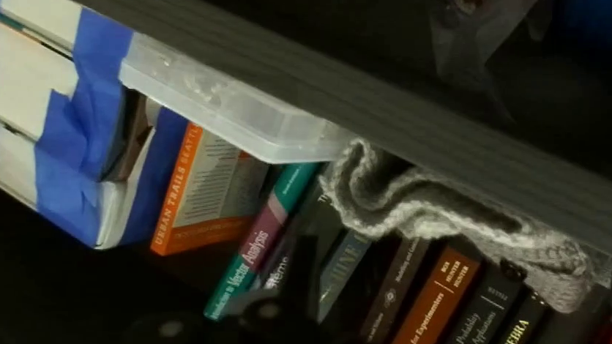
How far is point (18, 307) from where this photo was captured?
0.545 m

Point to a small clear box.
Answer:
[235, 105]

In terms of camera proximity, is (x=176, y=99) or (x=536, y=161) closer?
(x=536, y=161)

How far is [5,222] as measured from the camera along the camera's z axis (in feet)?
2.141

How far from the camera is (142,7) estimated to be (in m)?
0.250

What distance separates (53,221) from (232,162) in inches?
5.38

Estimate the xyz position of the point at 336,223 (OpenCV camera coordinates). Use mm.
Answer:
(23, 39, 402)

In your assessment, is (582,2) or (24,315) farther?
(24,315)

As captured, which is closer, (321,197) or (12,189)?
(321,197)

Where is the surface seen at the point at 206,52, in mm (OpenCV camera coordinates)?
(-42, -51, 239)

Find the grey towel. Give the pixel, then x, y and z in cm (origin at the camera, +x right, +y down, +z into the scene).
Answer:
(531,244), at (9.0, 2.9, 20.6)

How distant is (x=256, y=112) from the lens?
224 mm

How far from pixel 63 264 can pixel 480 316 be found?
1.506ft

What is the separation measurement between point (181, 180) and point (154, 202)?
0.031 metres

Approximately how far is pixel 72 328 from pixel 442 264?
36.8cm

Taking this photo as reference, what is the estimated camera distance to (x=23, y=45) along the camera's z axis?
40.8 centimetres

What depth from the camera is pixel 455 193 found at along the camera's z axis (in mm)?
221

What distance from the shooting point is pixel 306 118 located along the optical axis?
23.2 cm

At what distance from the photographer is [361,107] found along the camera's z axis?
0.213 metres
